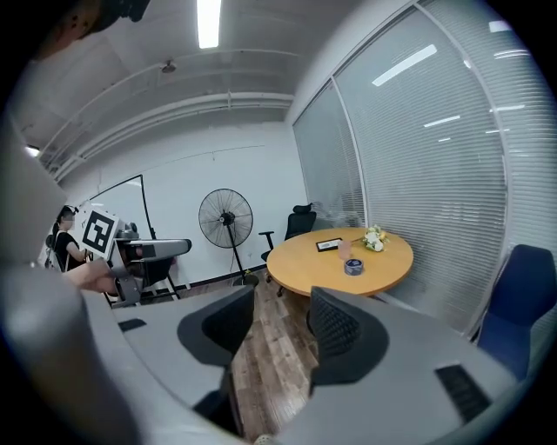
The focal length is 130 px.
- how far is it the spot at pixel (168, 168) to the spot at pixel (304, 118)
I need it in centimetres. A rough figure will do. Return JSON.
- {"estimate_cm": 221}
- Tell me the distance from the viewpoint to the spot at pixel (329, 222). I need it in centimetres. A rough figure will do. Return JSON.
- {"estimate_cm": 171}
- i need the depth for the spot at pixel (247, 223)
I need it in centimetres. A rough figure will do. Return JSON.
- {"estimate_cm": 173}
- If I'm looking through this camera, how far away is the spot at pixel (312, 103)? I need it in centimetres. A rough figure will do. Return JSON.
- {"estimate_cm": 130}
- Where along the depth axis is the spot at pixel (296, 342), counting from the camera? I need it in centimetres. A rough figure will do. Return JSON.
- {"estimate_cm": 85}
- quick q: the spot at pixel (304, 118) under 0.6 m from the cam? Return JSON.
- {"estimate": false}
